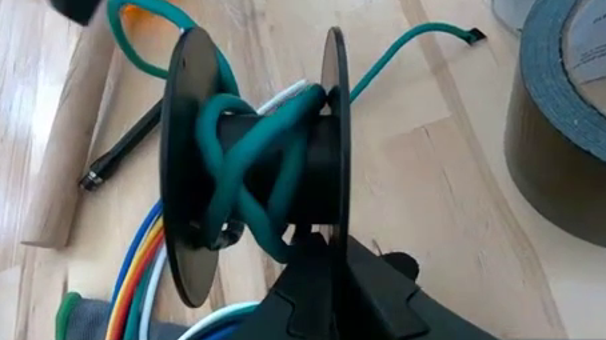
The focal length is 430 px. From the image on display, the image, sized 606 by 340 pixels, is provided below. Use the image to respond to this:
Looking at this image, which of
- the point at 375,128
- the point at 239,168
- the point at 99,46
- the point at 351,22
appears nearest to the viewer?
the point at 239,168

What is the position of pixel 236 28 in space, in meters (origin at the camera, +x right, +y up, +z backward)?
(-0.050, 0.105, -0.323)

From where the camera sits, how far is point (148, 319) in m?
0.239

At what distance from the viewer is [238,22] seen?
1.065 feet

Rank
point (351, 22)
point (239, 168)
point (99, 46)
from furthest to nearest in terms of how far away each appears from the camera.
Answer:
point (99, 46), point (351, 22), point (239, 168)

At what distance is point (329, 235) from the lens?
0.101 metres

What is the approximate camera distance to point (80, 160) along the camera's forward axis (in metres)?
0.299

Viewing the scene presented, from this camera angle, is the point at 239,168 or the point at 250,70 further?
the point at 250,70

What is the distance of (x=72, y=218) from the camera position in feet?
0.972

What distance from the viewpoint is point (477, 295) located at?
0.650 ft

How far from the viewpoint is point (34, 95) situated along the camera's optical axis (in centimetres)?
37.3

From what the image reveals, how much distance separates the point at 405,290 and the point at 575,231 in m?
0.155

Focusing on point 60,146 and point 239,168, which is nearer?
point 239,168

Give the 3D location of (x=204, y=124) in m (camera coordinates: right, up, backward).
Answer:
(-0.025, 0.012, -0.109)

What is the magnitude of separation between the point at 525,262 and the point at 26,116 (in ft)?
1.281

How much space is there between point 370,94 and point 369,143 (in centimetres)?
3.3

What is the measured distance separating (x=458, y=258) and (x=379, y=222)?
0.042 metres

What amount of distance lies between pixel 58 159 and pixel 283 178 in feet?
0.805

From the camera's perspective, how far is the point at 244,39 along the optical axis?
31.5 cm

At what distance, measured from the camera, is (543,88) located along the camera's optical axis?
0.152 metres

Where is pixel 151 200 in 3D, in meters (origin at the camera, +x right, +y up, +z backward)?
(-0.101, -0.020, -0.281)

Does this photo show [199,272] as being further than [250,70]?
No

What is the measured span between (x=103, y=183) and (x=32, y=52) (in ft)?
0.643
